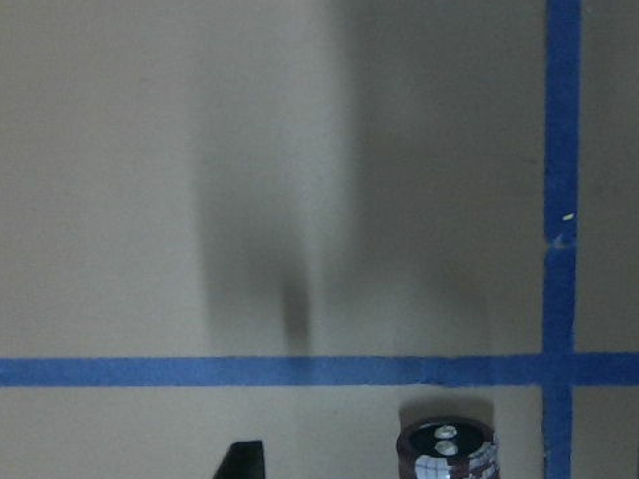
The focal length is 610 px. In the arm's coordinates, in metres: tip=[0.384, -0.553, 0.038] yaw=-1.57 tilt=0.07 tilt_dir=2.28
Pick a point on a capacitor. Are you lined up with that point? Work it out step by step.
Capacitor: at (446, 454)
Where the gripper would land: (443, 391)
Offset right in the picture: about 0.001 m
Offset up in the picture: about -0.012 m
Picture right, in the arm's axes = (cos(yaw), sin(yaw)) = (cos(-1.57), sin(-1.57)) = (0.001, -1.000)
Picture up, in the arm's axes = (-sin(yaw), cos(yaw)) = (1.000, 0.001)
Move = offset right * picture right + offset up * picture up = 0.001 * (0.001, -1.000) + (-0.012) * (1.000, 0.001) = (-0.012, -0.001) m
Goal = tip + move = (0.384, -0.553) + (-0.012, -0.001) = (0.372, -0.554) m
Distance to move = sqrt((-0.012)^2 + (-0.001)^2) = 0.012 m
Lined up (within 0.02 m)? 0.012 < 0.02, so yes
